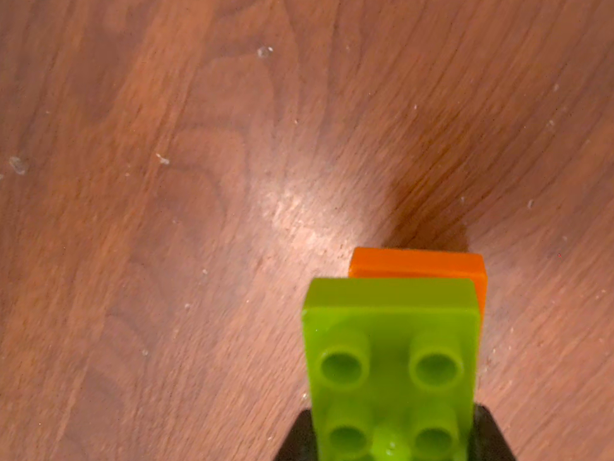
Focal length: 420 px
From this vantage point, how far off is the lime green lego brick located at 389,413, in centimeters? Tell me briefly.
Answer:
Close to 8.1 centimetres.
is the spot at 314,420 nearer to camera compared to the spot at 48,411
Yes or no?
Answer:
Yes
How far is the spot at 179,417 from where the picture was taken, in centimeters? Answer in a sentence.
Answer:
That's 17.5 centimetres.
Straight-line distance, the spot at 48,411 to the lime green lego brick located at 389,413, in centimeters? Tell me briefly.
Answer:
roughly 15.6 centimetres
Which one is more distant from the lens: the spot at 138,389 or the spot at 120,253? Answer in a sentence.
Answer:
I'd go with the spot at 138,389.
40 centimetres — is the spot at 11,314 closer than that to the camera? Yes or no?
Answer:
Yes
